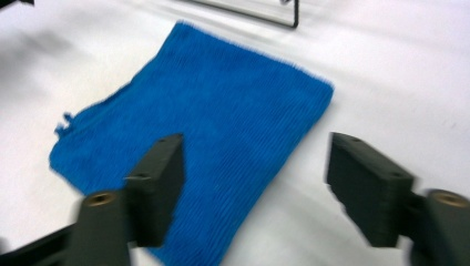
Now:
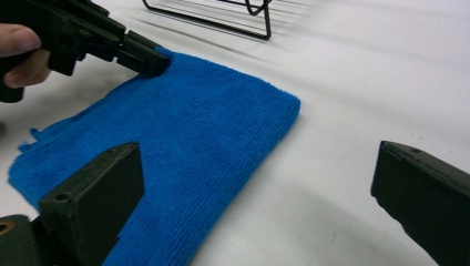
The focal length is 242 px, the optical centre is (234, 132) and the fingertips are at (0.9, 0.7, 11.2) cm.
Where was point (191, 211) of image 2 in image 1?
[237, 188]
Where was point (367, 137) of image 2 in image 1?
[400, 124]
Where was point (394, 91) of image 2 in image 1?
[425, 80]
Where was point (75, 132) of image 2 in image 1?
[107, 117]
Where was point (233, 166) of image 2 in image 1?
[274, 147]
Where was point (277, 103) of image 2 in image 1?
[312, 87]
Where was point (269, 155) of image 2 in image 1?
[306, 137]
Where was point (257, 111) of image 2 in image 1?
[293, 95]
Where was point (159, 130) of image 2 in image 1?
[192, 114]
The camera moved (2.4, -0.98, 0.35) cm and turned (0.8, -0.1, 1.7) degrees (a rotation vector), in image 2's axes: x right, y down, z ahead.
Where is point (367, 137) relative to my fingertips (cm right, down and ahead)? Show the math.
Same point in image 1: (400, 124)
Lens distortion: small
With the camera's turn undone = (400, 124) rotated by (-0.8, 0.1, -1.7) degrees = (400, 122)
Disparity in x = 400 - 367 = 33 px
Pixels from centre = 400 - 234 = 166 px
Depth = (focal length * move right - pixels from centre * move ahead) / disparity = (242 * 2.4 - 166 * 0.35) / 33 = (580.8 - 58.1) / 33 = 522.7 / 33 = 15.8 cm
Right of the camera = (x - centre x) * depth / focal length = (367 - 234) * 15.8 / 242 = 8.7 cm
Down from the camera = (y - centre y) * depth / focal length = (137 - 132) * 15.8 / 242 = 0.3 cm
From the fingertips = (right, down, depth) - fingertips = (8.7, 0.3, 15.8) - (0.9, 0.7, 11.2) = (7.8, -0.4, 4.6) cm
Between the fingers? no
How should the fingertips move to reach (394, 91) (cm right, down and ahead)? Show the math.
Same point in image 1: (425, 80)
Lens distortion: small
With the camera's turn undone = (425, 80) rotated by (-0.8, 0.1, -1.7) degrees = (424, 78)
Disparity in x = 424 - 394 = 30 px
Pixels from centre = 424 - 234 = 190 px
Depth = (focal length * move right - pixels from centre * move ahead) / disparity = (242 * 2.4 - 190 * 0.35) / 30 = (580.8 - 66.5) / 30 = 514.3 / 30 = 17.1 cm
Right of the camera = (x - centre x) * depth / focal length = (394 - 234) * 17.1 / 242 = 11.3 cm
Down from the camera = (y - centre y) * depth / focal length = (91 - 132) * 17.1 / 242 = -2.9 cm
From the fingertips = (right, down, depth) - fingertips = (11.3, -2.9, 17.1) - (0.9, 0.7, 11.2) = (10.4, -3.6, 5.9) cm
Between the fingers? no
